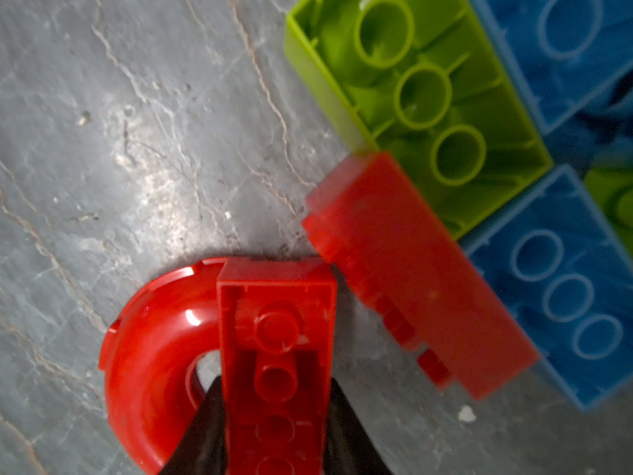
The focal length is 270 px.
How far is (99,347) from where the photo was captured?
0.09 m

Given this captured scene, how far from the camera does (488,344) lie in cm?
7.4

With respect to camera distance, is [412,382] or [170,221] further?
[412,382]

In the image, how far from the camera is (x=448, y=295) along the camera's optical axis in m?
0.07

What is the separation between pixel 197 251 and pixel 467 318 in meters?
0.08

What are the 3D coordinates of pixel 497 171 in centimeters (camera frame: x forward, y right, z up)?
(7.8, 4.7, 1.6)

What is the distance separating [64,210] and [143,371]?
5.7 cm

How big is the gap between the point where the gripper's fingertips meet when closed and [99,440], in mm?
81

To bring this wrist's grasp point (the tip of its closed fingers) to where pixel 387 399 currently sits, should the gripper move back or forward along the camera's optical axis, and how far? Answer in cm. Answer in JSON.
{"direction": "forward", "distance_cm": 1.9}

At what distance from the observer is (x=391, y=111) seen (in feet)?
0.22

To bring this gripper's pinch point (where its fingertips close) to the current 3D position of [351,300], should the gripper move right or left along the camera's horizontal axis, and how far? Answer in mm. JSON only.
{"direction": "right", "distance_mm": 28}

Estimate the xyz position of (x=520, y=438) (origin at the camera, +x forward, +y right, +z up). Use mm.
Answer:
(125, 84, -79)

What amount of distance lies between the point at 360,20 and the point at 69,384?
14.8 cm

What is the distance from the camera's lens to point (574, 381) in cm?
9.4

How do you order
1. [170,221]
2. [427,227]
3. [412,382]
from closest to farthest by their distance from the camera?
[427,227] < [170,221] < [412,382]

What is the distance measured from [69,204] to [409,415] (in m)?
0.15

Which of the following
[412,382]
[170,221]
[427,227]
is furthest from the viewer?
[412,382]

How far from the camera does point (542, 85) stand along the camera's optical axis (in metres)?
0.07

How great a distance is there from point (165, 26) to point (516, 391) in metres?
0.17

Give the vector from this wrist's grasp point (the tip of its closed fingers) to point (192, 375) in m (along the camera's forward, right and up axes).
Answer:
(0.000, -0.031, 0.002)

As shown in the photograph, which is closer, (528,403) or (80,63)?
(80,63)

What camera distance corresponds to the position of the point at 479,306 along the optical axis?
0.07m

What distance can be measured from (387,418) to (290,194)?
9.5cm

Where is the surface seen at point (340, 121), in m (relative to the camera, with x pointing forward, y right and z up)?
(0.073, 0.006, 0.029)

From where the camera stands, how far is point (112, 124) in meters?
0.07

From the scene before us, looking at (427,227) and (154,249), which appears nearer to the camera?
(427,227)

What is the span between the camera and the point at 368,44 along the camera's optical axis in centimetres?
6.9
